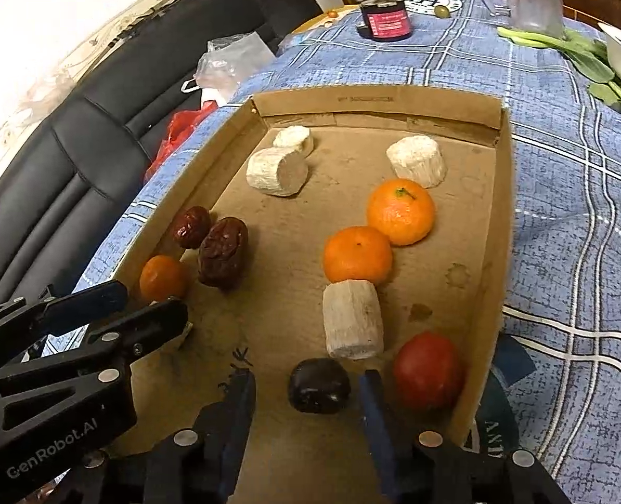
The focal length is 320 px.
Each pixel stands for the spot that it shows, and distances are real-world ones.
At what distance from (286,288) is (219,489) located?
0.12 m

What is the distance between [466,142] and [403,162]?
0.07m

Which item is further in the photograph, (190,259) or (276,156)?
(190,259)

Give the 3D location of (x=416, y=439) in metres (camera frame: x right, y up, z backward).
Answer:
(0.028, -0.048, -0.070)

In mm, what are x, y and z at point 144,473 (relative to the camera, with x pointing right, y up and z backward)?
(-42, -54, -57)

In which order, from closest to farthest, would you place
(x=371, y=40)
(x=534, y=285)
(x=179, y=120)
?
(x=534, y=285), (x=371, y=40), (x=179, y=120)

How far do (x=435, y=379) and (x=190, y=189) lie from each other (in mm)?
202

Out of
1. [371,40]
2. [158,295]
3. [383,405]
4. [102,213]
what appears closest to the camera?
[383,405]

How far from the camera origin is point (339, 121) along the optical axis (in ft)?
0.78

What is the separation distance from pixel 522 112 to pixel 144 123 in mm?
979

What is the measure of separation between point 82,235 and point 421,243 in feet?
3.33

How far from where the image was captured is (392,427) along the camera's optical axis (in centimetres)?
7.6

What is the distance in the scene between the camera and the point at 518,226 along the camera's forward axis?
0.15 metres

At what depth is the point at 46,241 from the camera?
2.509 ft

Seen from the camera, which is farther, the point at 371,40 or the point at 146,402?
the point at 371,40

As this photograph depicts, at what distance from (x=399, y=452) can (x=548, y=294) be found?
12.0 centimetres

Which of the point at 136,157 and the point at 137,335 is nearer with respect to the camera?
the point at 137,335

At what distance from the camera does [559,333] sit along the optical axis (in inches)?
4.58

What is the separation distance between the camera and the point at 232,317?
174 millimetres

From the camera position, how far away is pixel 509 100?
0.21m

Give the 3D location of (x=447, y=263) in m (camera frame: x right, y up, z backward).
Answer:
(0.071, -0.004, -0.155)

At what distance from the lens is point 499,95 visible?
0.21 m

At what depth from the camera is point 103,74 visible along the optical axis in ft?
2.45
